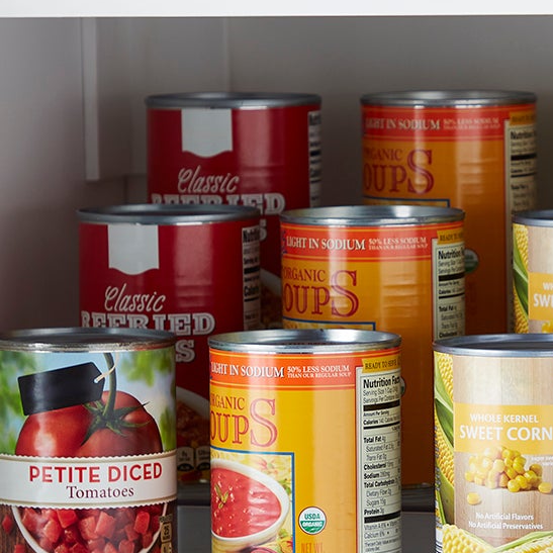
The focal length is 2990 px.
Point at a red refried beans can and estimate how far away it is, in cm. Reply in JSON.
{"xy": [174, 292], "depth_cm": 124.0}
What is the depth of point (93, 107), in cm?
134.9
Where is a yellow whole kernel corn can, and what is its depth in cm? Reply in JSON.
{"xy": [532, 486], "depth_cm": 112.0}
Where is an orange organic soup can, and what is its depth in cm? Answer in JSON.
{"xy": [304, 477], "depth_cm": 113.4}
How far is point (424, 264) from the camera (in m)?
1.203
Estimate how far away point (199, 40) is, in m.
1.430
